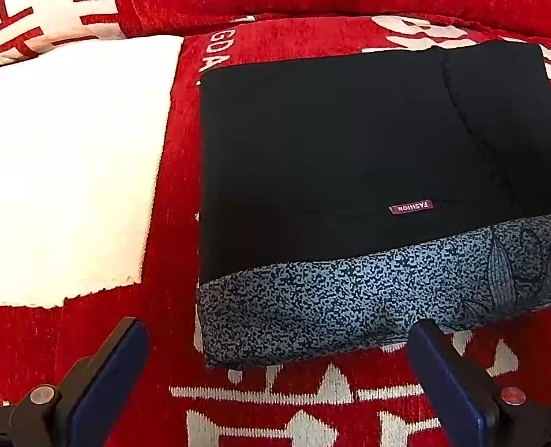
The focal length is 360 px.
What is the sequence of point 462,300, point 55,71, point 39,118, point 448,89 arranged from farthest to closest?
point 55,71 > point 39,118 > point 448,89 > point 462,300

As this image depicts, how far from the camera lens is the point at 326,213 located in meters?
0.166

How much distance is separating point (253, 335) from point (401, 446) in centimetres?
11.1

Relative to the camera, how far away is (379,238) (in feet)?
0.501

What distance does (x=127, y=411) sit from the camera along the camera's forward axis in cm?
17.9

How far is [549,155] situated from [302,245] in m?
0.159

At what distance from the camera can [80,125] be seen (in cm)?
29.9

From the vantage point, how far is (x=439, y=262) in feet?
0.462

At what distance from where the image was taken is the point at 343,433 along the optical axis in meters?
0.166

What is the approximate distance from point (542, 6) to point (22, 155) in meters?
0.654

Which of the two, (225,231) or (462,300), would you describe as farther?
(225,231)

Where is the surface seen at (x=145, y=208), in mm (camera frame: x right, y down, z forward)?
(-93, -11, 244)

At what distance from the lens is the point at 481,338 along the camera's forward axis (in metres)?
0.178

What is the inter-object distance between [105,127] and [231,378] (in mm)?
248

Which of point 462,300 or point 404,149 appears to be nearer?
point 462,300

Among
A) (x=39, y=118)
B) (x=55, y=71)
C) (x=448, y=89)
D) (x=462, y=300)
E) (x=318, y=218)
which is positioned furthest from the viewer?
(x=55, y=71)

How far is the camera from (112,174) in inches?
10.41

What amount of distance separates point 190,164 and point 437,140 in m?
0.175

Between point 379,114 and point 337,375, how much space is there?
148 mm

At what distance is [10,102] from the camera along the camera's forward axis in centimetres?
32.8

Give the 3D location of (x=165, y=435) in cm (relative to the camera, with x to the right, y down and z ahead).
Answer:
(-6.4, 12.3, 17.3)

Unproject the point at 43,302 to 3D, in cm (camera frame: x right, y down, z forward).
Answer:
(-17.2, 5.9, 21.9)

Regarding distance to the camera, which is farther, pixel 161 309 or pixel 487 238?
pixel 161 309
